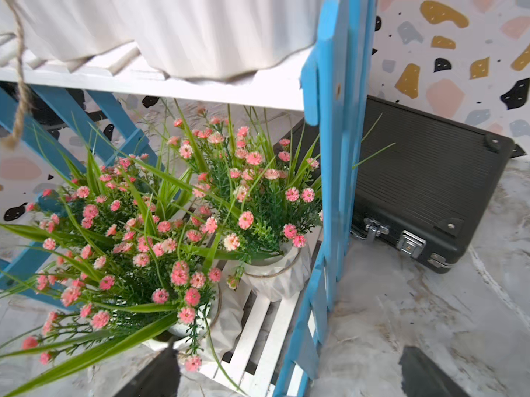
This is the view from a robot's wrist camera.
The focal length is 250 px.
1. Distance from the jaw tips to the black briefcase along the approach axis? Measure in cm. Digits only.
24.5
2. For alignment with the black briefcase, would you move the gripper left or right?
right
